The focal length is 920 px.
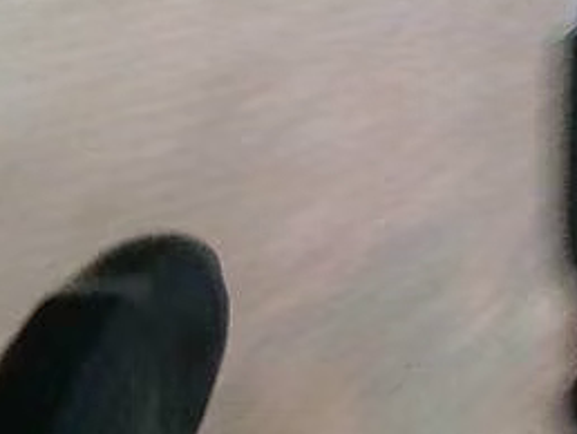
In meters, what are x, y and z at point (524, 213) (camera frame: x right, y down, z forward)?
(0.092, -0.001, 0.350)

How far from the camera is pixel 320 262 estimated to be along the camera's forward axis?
285 mm

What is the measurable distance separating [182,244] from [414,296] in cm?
23.0

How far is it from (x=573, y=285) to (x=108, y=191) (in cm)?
23.3

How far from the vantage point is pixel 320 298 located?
11.40 inches

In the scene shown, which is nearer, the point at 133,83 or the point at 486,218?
the point at 133,83

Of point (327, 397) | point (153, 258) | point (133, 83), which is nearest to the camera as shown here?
point (153, 258)

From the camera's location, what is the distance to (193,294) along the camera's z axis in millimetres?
94

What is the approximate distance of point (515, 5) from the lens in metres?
0.31

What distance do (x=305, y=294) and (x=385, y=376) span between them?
0.06 m

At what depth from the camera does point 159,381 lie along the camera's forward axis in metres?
0.08

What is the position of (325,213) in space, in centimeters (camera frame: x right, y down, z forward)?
(1.2, -0.1, 28.0)

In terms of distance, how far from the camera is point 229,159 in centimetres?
25.3

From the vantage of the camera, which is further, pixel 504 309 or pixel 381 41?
pixel 504 309

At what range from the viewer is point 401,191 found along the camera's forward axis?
11.75 inches

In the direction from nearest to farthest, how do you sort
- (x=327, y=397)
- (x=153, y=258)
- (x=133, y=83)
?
(x=153, y=258) → (x=133, y=83) → (x=327, y=397)

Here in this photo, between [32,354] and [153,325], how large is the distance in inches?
0.51

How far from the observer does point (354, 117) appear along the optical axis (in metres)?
0.28

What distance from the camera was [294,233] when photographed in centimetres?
27.5

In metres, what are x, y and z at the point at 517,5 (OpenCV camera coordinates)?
(0.080, -0.074, 0.308)

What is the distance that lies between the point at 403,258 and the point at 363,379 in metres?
0.04

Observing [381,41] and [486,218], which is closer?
[381,41]
